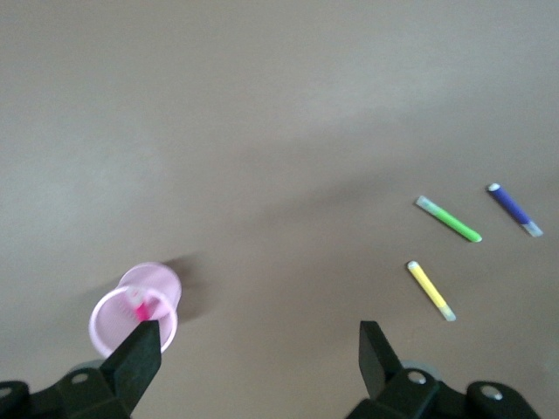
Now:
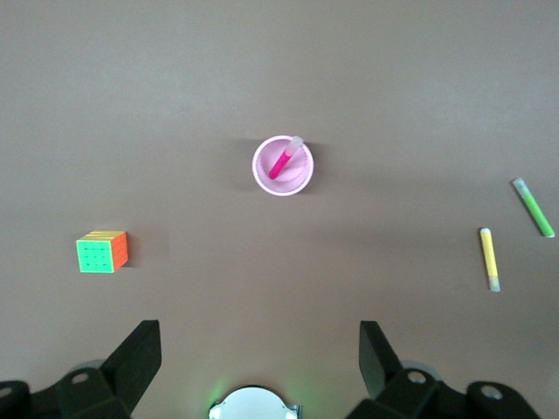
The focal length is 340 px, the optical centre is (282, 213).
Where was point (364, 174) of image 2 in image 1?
[253, 265]
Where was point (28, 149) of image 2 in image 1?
out of view
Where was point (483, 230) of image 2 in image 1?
[410, 266]
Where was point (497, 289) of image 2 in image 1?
[452, 317]
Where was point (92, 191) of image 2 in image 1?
out of view
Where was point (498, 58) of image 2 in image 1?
[340, 85]
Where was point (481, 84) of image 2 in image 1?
[335, 117]
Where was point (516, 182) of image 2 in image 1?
[419, 201]
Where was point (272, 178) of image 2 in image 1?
hidden
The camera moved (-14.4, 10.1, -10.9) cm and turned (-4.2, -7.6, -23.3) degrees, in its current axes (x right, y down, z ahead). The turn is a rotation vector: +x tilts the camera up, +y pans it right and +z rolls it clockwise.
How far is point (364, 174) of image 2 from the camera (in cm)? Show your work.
In image 1: (253, 265)
Lens distortion: small
Corrected for the turn = (253, 265) rotated by (4.2, 7.6, 23.3) degrees = (284, 234)
Shift in x = 284 - 364 = -80 px
Pixels from centre = 284 - 282 = 2 px
Depth = (focal length * move right - pixels from centre * move ahead) / shift = (340 * (-14.4) - 2 * (-10.9)) / (-80) = (-4896 - (-21.8)) / (-80) = -4874.2 / (-80) = 60.9 cm
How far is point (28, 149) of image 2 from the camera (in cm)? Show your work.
In image 1: out of view, so can't triangulate
Depth by eye ≈ 59.7 cm
